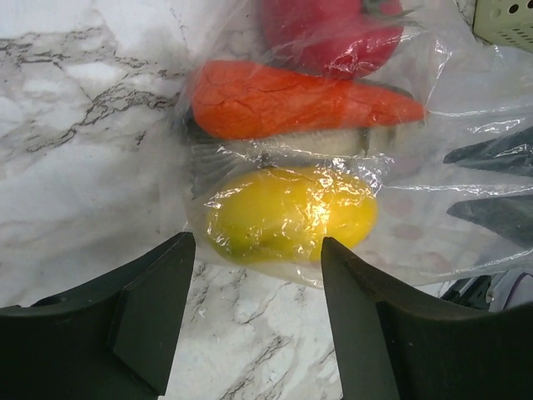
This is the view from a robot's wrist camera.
[request] If the arm swaps the places of the yellow lemon and the red tomato @ (360,39), which way does the yellow lemon travel in the image, left or right?
[reply] right
[request] To guard the red tomato @ (360,39) against a sideways collision with the orange carrot, on which side of the red tomato @ (360,39) should a bumper go, right or left?
[reply] left
[request] Reading the picture downward from its upper edge, which comes last, the yellow lemon or the red tomato @ (360,39)?
[reply] the yellow lemon
[request] After applying np.flipud to the image, which would appear lower, the red tomato @ (360,39) or the yellow lemon?
[reply] the red tomato
